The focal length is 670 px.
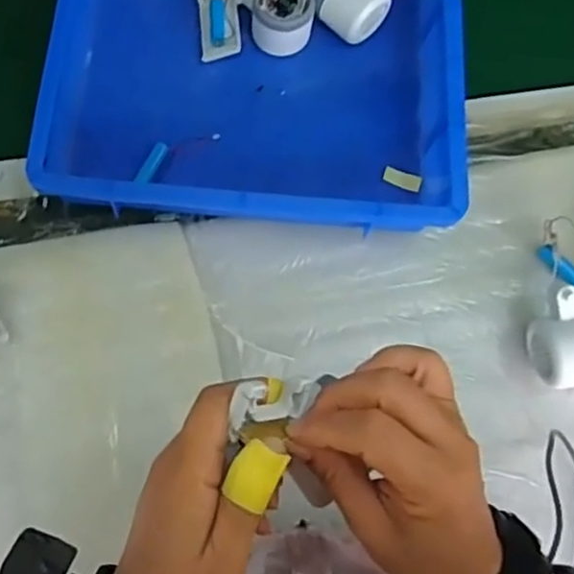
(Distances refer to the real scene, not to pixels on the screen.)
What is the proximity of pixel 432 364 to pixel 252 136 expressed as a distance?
0.351 m

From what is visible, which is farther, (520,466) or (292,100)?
(292,100)

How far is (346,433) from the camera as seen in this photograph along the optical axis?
11.99 inches

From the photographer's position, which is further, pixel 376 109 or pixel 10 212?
pixel 376 109

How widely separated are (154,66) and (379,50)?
225 mm

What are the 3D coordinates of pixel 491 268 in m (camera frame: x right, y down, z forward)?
(0.178, -0.019, 0.618)

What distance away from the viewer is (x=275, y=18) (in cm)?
61.7

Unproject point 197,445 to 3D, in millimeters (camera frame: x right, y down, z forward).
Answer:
(-42, 71, 306)

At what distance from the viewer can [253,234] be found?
61.1 cm

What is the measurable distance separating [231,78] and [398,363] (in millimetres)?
398

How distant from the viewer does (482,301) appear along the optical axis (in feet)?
2.011

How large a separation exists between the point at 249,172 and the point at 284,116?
0.070 m

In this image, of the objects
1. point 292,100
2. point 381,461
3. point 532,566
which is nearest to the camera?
point 381,461

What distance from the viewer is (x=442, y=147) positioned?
59.3 centimetres

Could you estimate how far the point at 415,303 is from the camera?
612mm

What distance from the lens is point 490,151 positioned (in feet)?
2.145

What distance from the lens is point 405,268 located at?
61.5cm

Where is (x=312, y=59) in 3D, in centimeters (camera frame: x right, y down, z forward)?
(2.3, -22.5, 65.1)

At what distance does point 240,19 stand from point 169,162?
0.552 ft

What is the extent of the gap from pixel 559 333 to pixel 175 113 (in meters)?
0.386

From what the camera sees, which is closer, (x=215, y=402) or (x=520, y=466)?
(x=215, y=402)

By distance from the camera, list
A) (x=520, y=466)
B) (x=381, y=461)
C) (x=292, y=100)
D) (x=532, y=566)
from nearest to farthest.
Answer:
(x=381, y=461) → (x=532, y=566) → (x=520, y=466) → (x=292, y=100)

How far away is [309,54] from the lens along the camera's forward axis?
65.1 centimetres
